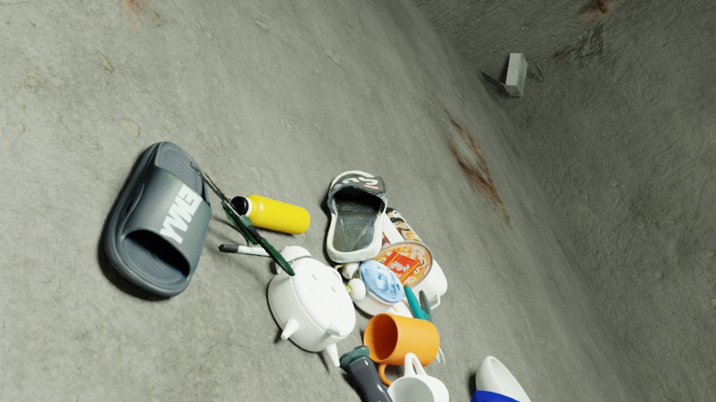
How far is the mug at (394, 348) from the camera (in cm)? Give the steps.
Edges: (369, 357), (433, 324)
Real size parallel to the image plane ≈ 11.4 cm
Apparent size = √((433 − 369)² + (357 − 324)²) = 72 px
Focal length ≈ 710 px
Depth = focal length × real size ÷ apparent size = 710 × 11.4 ÷ 72 = 112.4 cm
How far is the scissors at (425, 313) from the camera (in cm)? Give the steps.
Edges: (409, 286), (442, 364)
Real size parallel to the image plane ≈ 14.3 cm
Apparent size = √((442 − 409)² + (364 − 286)²) = 85 px
Depth = focal length × real size ÷ apparent size = 710 × 14.3 ÷ 85 = 119.4 cm
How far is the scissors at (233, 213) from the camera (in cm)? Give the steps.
Edges: (190, 165), (292, 276)
Real size parallel to the image plane ≈ 19.2 cm
Apparent size = √((292 − 190)² + (276 − 165)²) = 151 px
Depth = focal length × real size ÷ apparent size = 710 × 19.2 ÷ 151 = 90.3 cm
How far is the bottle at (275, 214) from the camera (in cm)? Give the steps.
Edges: (231, 203), (310, 224)
Real size parallel to the image plane ≈ 11.9 cm
Apparent size = √((310 − 231)² + (224 − 203)²) = 82 px
Depth = focal length × real size ÷ apparent size = 710 × 11.9 ÷ 82 = 103.0 cm
